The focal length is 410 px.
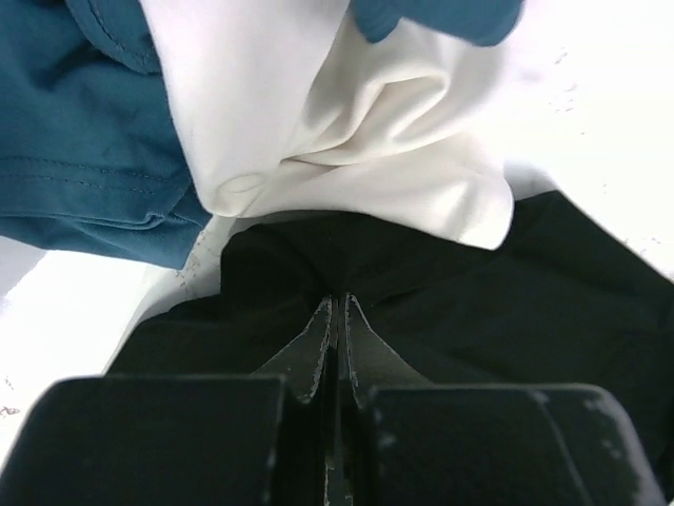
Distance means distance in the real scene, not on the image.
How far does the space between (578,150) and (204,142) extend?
0.720ft

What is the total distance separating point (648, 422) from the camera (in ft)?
1.28

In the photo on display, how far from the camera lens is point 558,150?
23.6 centimetres

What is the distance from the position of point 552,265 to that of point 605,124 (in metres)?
0.09

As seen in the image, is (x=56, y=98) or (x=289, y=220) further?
(x=289, y=220)

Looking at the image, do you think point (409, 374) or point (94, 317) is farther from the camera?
point (94, 317)

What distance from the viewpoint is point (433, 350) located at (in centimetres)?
27.5

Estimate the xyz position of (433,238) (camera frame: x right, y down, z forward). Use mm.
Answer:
(50, -9, 229)

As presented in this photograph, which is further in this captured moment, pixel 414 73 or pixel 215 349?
pixel 215 349

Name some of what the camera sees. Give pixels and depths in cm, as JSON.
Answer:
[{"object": "black shirt", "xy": [507, 305], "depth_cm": 27.0}]

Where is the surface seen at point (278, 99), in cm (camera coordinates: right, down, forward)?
(-1.8, -4.4, 11.7)

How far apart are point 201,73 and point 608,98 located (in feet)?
0.75

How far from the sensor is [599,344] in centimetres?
31.6

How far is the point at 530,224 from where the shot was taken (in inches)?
9.65

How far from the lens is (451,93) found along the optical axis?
168 millimetres

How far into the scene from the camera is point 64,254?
175 mm

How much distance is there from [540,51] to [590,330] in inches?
8.08

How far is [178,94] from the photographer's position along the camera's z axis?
0.353 ft
